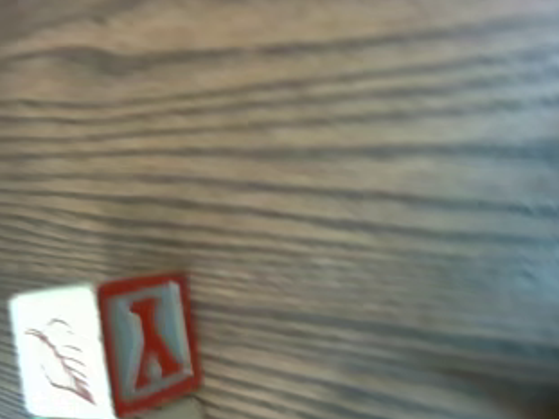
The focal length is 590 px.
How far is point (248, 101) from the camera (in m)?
0.130
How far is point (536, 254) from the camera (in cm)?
9.9
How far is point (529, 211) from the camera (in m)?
0.099
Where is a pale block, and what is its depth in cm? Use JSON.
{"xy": [101, 335], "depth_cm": 12.2}
